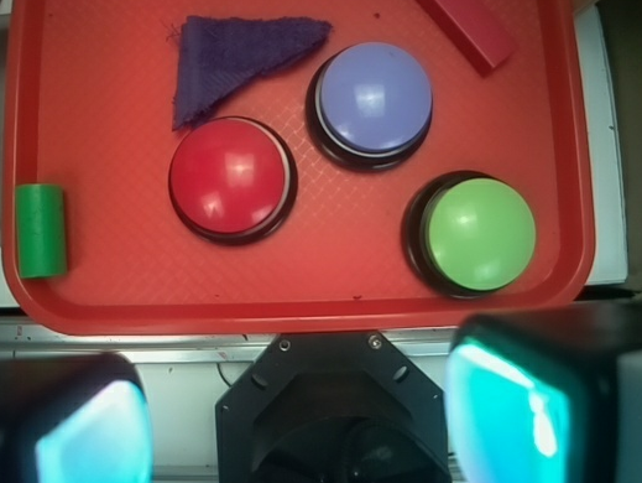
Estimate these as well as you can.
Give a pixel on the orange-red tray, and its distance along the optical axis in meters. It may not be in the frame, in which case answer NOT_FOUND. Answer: (297,297), 0.28 m
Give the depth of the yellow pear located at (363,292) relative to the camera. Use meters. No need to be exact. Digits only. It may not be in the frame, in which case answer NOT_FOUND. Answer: NOT_FOUND
